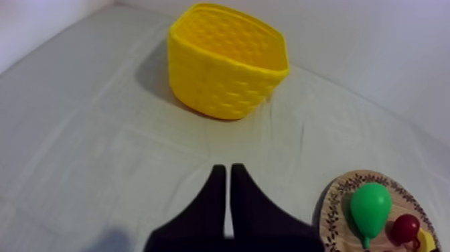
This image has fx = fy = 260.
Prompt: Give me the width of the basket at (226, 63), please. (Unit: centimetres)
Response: 17.7 cm

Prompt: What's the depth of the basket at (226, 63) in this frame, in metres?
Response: 0.340 m

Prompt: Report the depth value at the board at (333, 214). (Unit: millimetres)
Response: 348 mm

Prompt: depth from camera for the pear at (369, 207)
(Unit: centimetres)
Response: 32.3 cm

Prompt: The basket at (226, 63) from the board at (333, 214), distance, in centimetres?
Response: 26.8 cm

